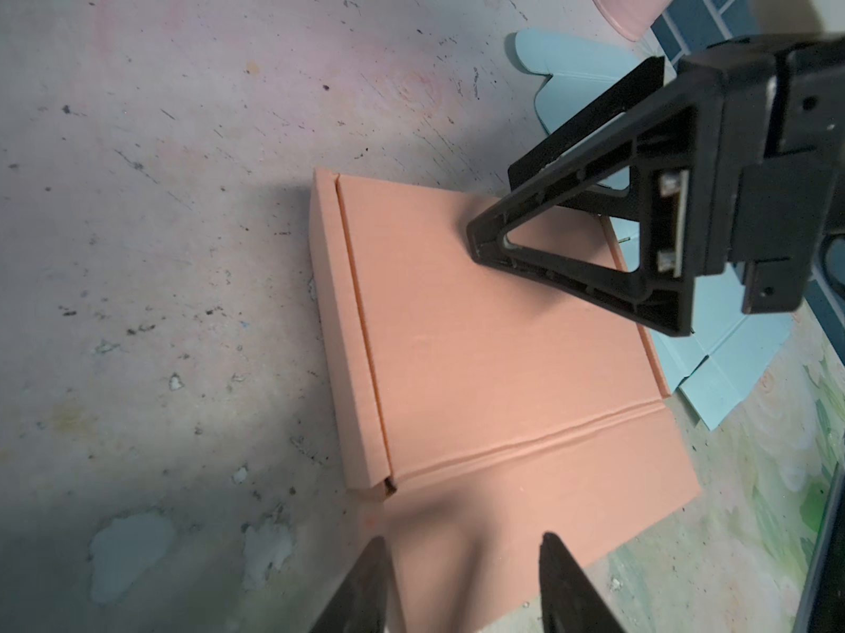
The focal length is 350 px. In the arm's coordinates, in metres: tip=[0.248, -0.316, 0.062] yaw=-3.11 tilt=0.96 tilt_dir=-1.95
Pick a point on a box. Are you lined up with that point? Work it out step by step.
Box: pixel (509, 425)
Where the gripper would land if lowered vertically: (428, 545)
Offset right in the image ≈ 0.031 m
Offset up in the image ≈ 0.036 m
Image right, in the arm's axes = (cos(yaw), sin(yaw)) = (cos(-3.11), sin(-3.11)) = (-1.000, -0.032)
Image up, in the arm's axes = (-sin(yaw), cos(yaw)) = (0.032, -1.000)
Move = offset right × image right + offset up × image up = 0.031 × (-1.000, -0.032) + 0.036 × (0.032, -1.000) = (-0.030, -0.037) m
New position = tip + move = (0.248, -0.316) + (-0.030, -0.037) = (0.218, -0.353) m
Length of the move = √((-0.030)² + (-0.037)²) = 0.048 m
Lined up (within 0.02 m)? 0.048 ≥ 0.02, so no
